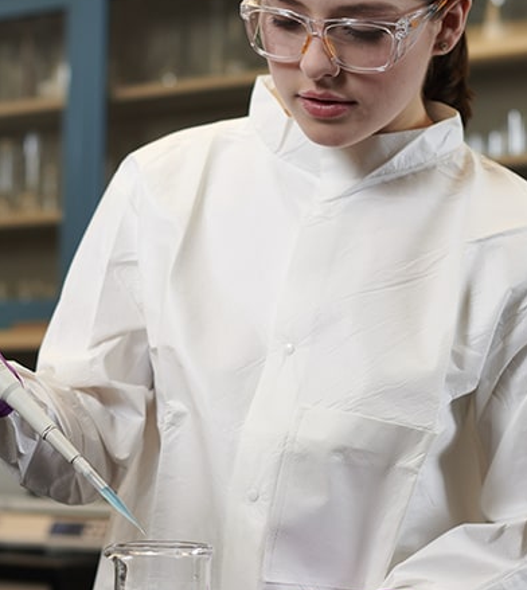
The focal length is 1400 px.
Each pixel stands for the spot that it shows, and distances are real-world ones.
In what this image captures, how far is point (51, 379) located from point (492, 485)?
0.47m

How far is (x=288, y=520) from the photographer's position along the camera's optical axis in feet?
4.64

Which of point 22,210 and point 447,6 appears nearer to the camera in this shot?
point 447,6

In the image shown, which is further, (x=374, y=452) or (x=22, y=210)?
(x=22, y=210)

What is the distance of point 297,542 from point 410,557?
0.11m

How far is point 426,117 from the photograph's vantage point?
63.1 inches

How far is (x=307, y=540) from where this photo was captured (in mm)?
1419

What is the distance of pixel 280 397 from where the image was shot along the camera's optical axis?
1.44m

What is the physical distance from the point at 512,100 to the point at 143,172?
1.56 metres

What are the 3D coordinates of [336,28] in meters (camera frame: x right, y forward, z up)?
(0.07, 1.37, 0.26)

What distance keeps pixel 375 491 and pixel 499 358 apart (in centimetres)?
19

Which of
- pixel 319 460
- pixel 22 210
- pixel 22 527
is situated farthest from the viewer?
pixel 22 210

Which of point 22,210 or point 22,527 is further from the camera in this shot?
point 22,210

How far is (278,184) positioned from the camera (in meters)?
1.58

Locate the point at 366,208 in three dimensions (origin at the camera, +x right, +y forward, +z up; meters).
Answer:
(0.11, 1.54, 0.09)

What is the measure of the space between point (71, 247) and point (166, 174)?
6.26ft

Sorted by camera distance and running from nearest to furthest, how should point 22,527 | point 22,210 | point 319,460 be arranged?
point 319,460
point 22,527
point 22,210

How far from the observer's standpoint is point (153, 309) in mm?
1528

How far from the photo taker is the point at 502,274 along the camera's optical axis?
1.46 metres

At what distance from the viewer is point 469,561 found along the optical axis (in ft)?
4.40

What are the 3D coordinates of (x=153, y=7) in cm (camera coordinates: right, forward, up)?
(-27, 345, 71)

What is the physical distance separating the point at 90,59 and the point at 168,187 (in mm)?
2005

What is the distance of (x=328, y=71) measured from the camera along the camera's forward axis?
1.36m
